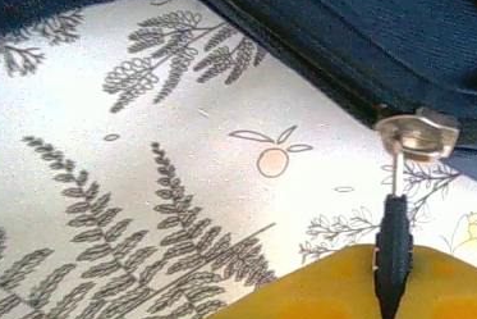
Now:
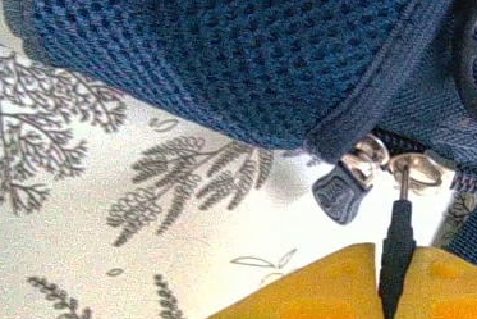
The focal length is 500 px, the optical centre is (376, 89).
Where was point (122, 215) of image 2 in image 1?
[118, 83]
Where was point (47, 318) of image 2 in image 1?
[44, 177]
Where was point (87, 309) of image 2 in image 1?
[84, 171]
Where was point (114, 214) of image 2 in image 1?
[110, 81]
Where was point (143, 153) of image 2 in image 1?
[139, 24]
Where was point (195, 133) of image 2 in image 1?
[191, 9]
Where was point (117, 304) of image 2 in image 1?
[113, 167]
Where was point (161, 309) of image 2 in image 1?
[159, 176]
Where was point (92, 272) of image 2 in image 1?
[89, 135]
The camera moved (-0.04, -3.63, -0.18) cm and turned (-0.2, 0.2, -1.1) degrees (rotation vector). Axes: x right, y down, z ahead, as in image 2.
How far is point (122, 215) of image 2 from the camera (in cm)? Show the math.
Match in image 1: (118, 83)
Lens distortion: small
Without the rotation = (118, 83) rotated by (0.2, -0.2, 1.1) degrees = (116, 76)
Parallax in y = 76 - 215 = -139 px
Pixels from centre = 76 - 89 = -13 px
Depth = (focal length * move down - pixels from centre * move ahead) / parallax = (500 * (-3.63) - (-13) * (-0.18)) / (-139) = (-1815 - 2.34) / (-139) = -1817.34 / (-139) = 13.1 cm
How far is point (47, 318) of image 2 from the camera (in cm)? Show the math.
Match in image 1: (44, 177)
Lens distortion: small
Without the rotation = (44, 177) rotated by (0.2, -0.2, 1.1) degrees = (40, 169)
Parallax in y = 169 - 318 = -149 px
Pixels from centre = 169 - 89 = 80 px
Depth = (focal length * move down - pixels from centre * move ahead) / parallax = (500 * (-3.63) - 80 * (-0.18)) / (-149) = (-1815 - (-14.4)) / (-149) = -1800.6 / (-149) = 12.1 cm
